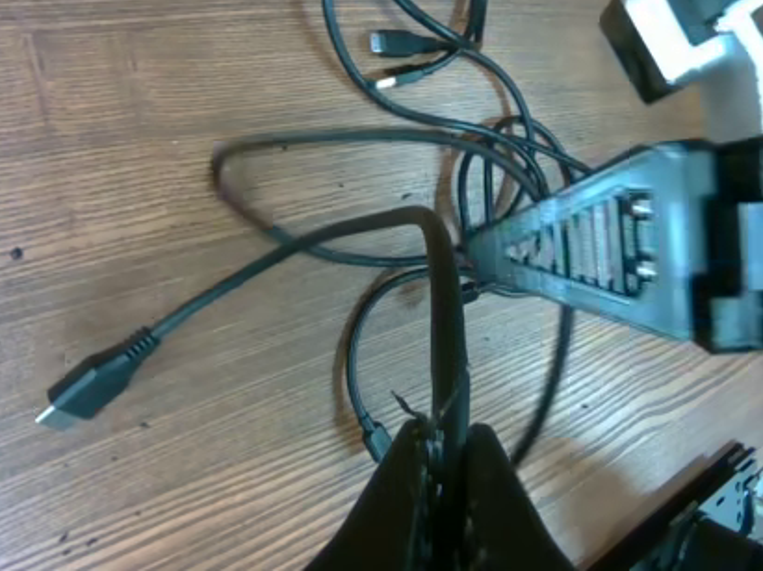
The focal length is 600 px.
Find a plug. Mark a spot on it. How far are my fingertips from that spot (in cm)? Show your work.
Where the fingertips would meet: pixel (446, 452), depth ≈ 9.5 cm
Plug: pixel (90, 386), depth ≈ 26.8 cm
Ahead = object depth - fingertip depth = 26.8 - 9.5 = 17.3 cm
Right of the fingertips ≈ -16.2 cm
Down from the fingertips ≈ 3.3 cm
Total distance = sqrt(ahead^2 + right^2 + down^2) = sqrt(17.3^2 + (-16.2)^2 + 3.3^2) = 23.9 cm
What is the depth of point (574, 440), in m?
0.487
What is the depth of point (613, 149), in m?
0.484
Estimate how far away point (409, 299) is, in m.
0.378
